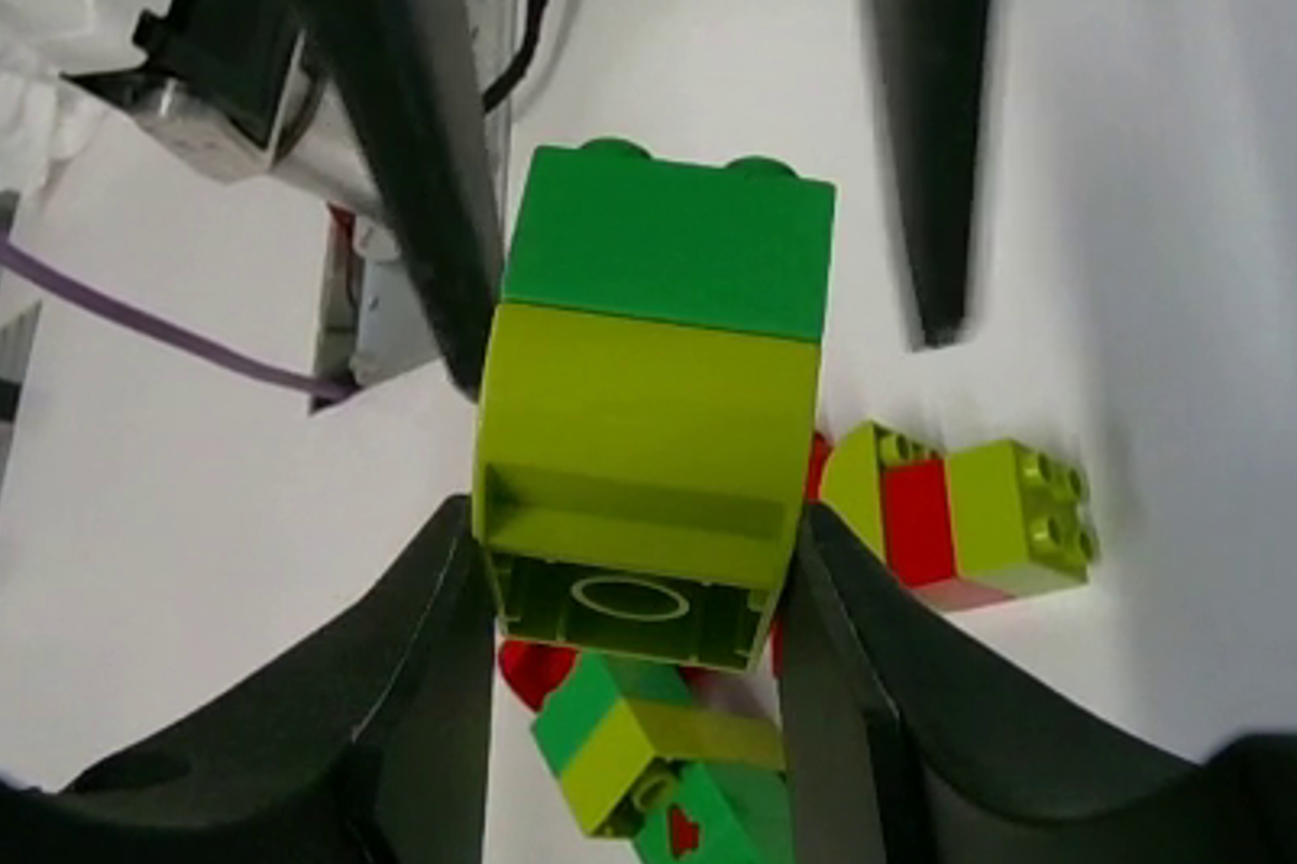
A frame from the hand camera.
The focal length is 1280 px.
If the camera image were flipped horizontally, on which side of the green brick located at (629,234) would the lime brick located at (1023,538) appear, right or left? Left
If the lime brick located at (1023,538) slid into the green brick located at (629,234), which way would the green brick located at (629,234) get knocked from the camera's view, right or left? Left
Would the green brick located at (629,234) take up less of the picture if it were relocated to the lime brick located at (1023,538)'s position? Yes
